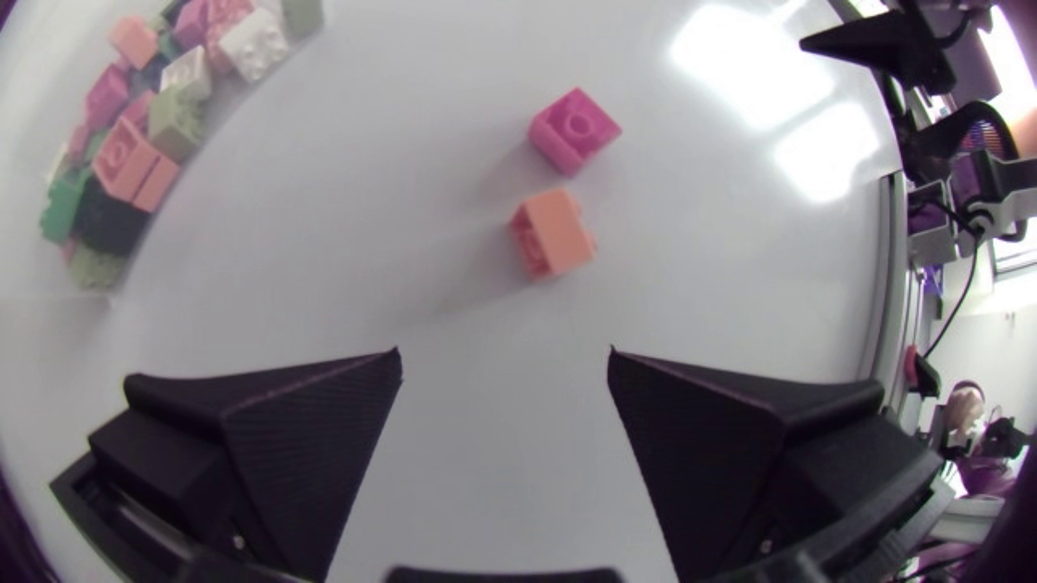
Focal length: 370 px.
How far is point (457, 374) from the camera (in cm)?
15.5
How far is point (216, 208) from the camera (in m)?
0.147
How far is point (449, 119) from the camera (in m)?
0.173
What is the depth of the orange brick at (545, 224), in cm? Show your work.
Physical size ≈ 3.1 cm
Opposite edges: (533, 197), (567, 272)
Size in pixels = sqrt((567 - 533)^2 + (272 - 197)^2) = 82 px
Distance = focal length * physical size / size in pixels = 370 * 3.1 / 82 = 14.0 cm
